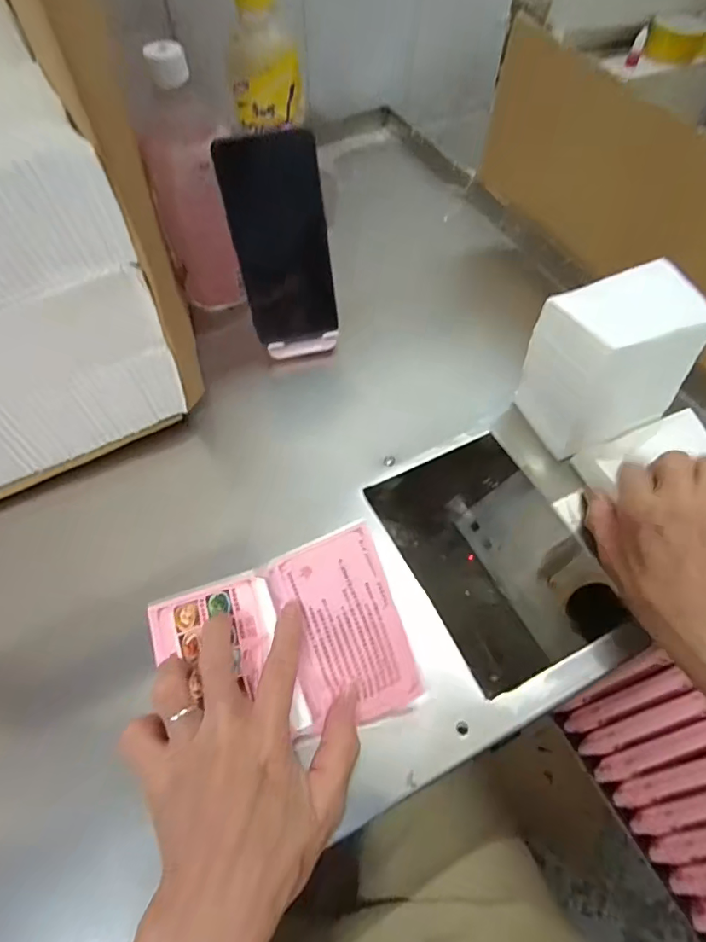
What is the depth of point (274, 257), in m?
0.41
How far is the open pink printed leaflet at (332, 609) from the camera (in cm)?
31.9
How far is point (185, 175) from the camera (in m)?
0.41
